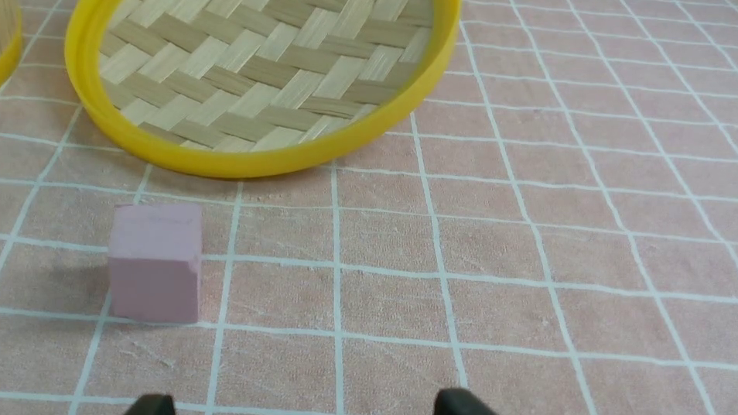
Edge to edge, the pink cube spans 0.03 metres.
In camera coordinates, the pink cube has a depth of 0.27 metres.
